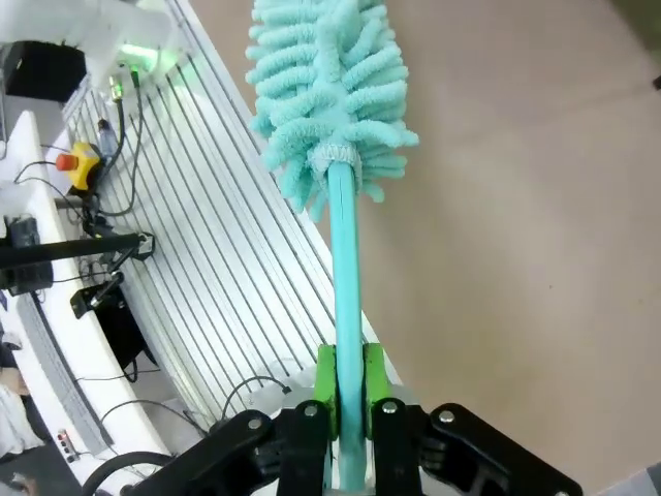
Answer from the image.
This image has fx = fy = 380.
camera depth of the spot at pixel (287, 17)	15.2 centimeters
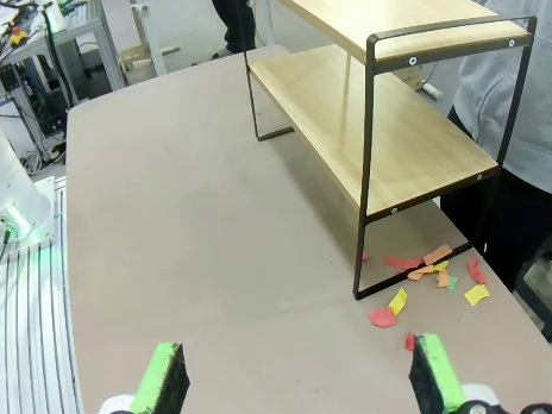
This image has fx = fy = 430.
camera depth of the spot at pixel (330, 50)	69.3 centimeters
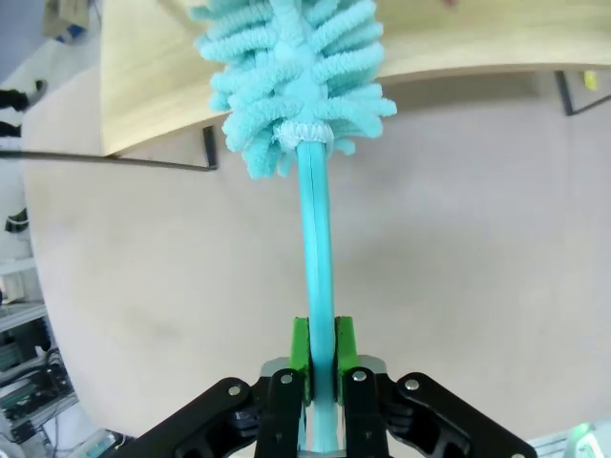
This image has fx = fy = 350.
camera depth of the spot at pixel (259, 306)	38.2 centimeters
